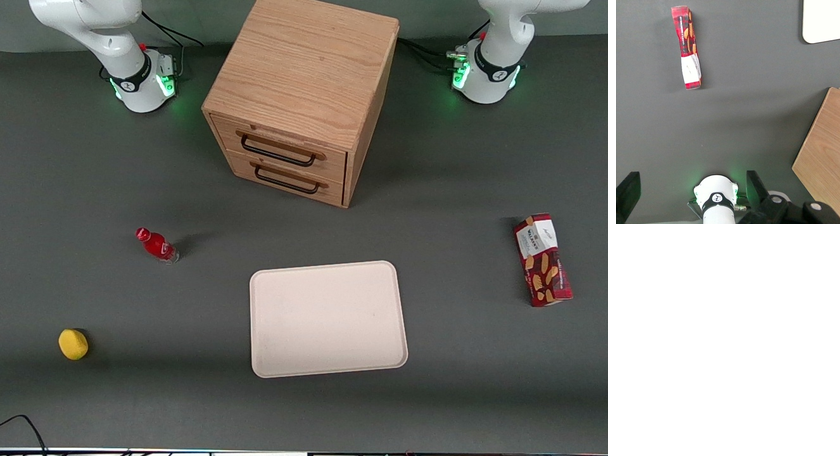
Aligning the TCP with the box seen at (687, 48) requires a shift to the left.
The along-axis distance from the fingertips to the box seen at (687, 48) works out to 34.1 cm.
